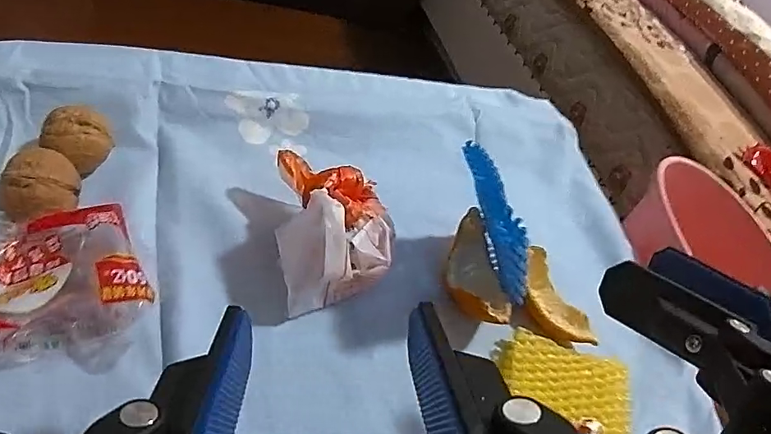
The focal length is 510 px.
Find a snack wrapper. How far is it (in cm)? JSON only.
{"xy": [335, 248], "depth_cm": 20.3}
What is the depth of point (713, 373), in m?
0.100
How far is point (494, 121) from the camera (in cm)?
35.3
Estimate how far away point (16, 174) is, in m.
0.185
